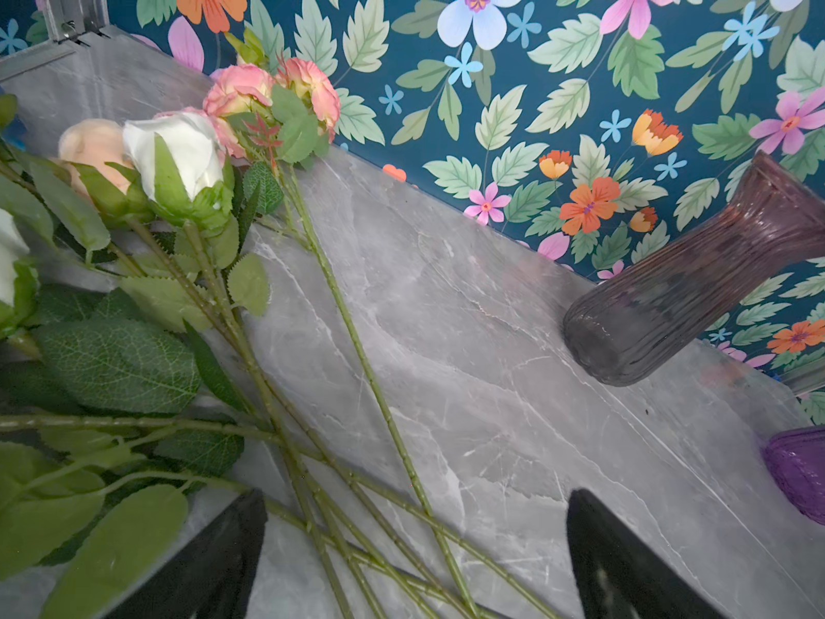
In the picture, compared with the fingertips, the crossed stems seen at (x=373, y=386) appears higher.
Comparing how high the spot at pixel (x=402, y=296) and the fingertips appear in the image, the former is higher.
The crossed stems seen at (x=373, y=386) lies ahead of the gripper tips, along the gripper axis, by 13.2 centimetres.
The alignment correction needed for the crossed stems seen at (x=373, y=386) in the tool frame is 3.5 centimetres left and 6.5 centimetres down.
